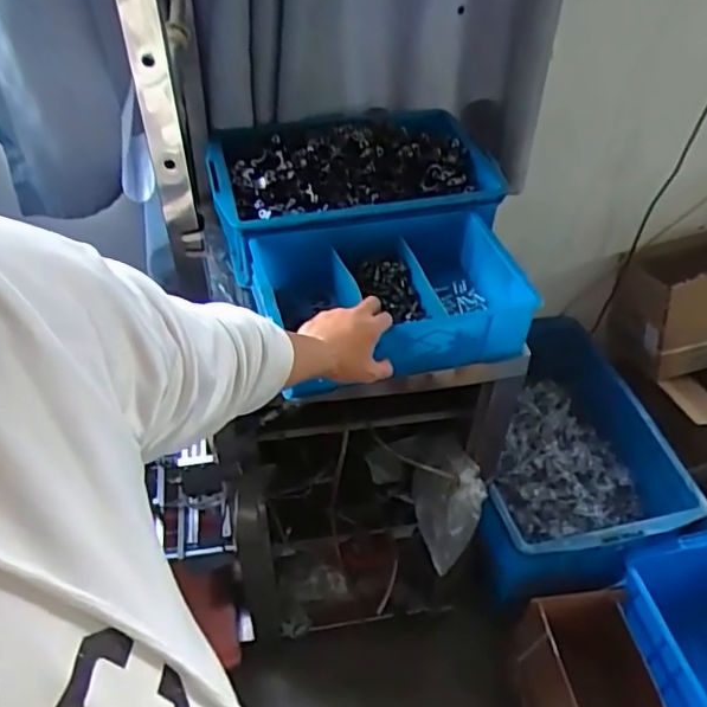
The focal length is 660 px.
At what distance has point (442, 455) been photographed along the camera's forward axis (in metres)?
1.083

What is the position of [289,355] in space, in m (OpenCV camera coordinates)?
(-0.053, 0.002, 0.544)

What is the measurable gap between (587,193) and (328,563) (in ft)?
3.853

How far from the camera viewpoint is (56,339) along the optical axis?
8.86 inches

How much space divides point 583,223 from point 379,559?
1.044 m

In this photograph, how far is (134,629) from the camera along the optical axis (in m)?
0.226

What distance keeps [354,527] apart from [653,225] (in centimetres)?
115.8

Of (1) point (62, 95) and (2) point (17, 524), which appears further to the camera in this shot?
(1) point (62, 95)

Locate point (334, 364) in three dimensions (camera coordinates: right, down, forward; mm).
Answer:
(-21, 12, 712)

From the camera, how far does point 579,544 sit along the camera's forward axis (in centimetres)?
133.4

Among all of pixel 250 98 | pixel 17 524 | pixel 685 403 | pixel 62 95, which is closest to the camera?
pixel 17 524

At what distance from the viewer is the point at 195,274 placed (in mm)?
657

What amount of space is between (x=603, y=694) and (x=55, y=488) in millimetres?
1419

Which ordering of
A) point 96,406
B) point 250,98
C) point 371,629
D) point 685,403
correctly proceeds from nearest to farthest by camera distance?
1. point 96,406
2. point 250,98
3. point 371,629
4. point 685,403

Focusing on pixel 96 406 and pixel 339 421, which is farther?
pixel 339 421

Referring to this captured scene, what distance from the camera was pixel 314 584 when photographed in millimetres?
1496

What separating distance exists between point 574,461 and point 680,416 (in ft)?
1.133

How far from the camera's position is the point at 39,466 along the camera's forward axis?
0.699 feet

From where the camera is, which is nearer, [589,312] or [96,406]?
[96,406]

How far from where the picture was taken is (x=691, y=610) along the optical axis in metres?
1.527

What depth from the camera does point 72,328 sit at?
23.5 cm

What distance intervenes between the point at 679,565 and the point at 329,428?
0.997 metres

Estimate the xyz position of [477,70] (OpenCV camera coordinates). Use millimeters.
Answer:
(232, -527, 1227)
